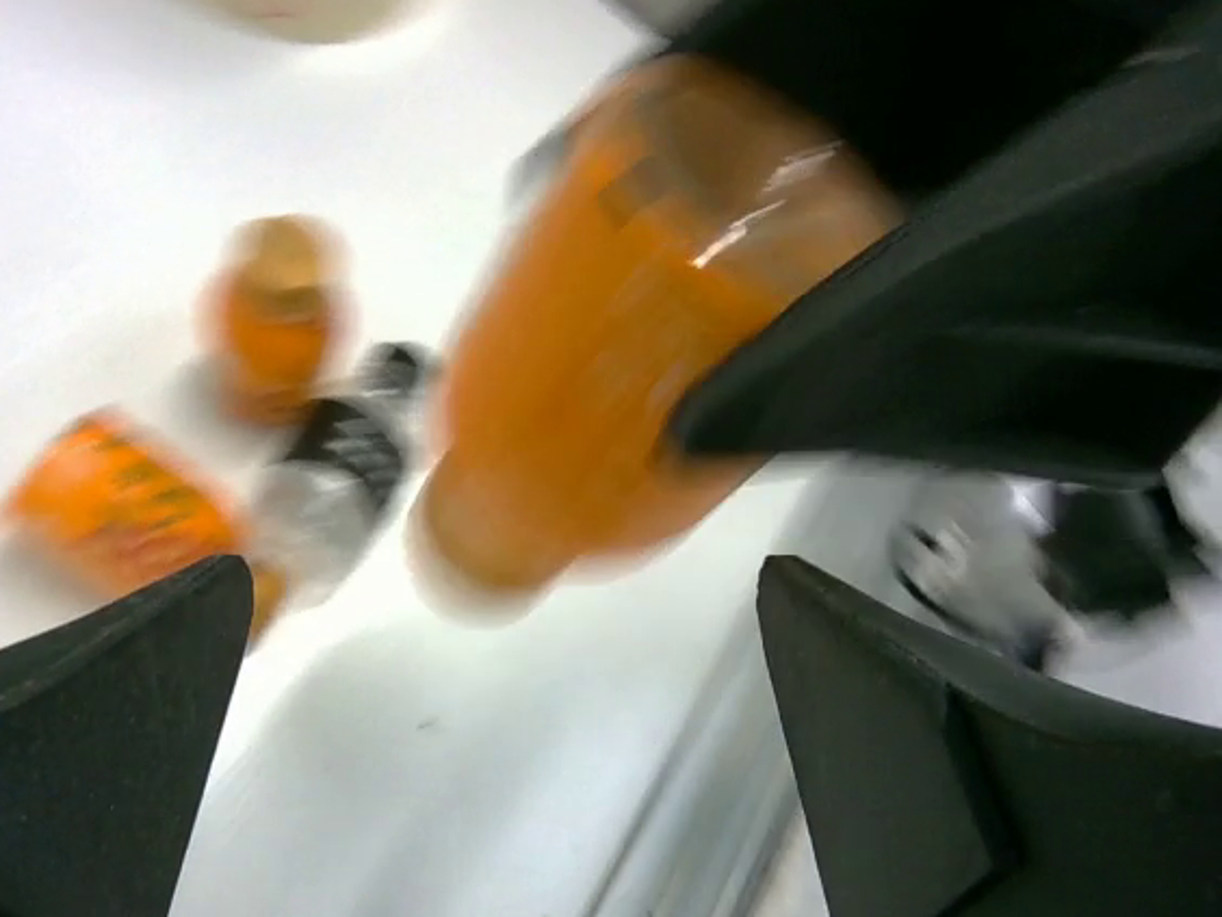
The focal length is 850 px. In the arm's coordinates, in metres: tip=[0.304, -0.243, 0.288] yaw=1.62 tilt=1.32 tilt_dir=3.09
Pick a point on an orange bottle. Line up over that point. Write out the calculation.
Orange bottle: pixel (276, 300)
Where the gripper would land: (320, 750)
Offset right in the image ≈ -0.046 m
Offset up in the image ≈ 0.168 m
Image right, in the arm's axes = (cos(yaw), sin(yaw)) = (cos(1.62), sin(1.62)) = (-0.049, 0.999)
Image up, in the arm's axes = (-sin(yaw), cos(yaw)) = (-0.999, -0.049)
Move = offset right * image right + offset up * image up = -0.046 * (-0.049, 0.999) + 0.168 * (-0.999, -0.049) = (-0.166, -0.054) m
New position = tip + move = (0.304, -0.243) + (-0.166, -0.054) = (0.138, -0.297) m
Distance to move = sqrt((-0.166)^2 + (-0.054)^2) = 0.175 m
Lined up before moving (within 0.02 m)? 0.175 >= 0.02, so no
